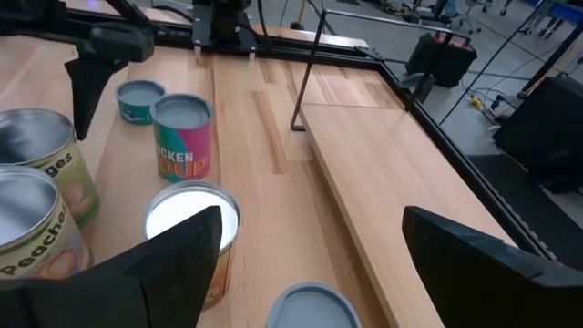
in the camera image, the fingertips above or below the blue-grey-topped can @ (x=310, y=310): above
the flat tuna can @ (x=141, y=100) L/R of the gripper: left
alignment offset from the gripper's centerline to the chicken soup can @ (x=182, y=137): left: 12.2 centimetres, down: 2.4 centimetres
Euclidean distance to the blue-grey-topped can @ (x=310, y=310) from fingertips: 12.0 centimetres
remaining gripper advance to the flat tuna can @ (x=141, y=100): 31.0 centimetres
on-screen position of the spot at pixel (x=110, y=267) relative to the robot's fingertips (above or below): below
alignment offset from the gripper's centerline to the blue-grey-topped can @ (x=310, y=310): right: 0.3 centimetres, down: 10.6 centimetres
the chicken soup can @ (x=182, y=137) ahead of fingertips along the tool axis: 20.2 centimetres
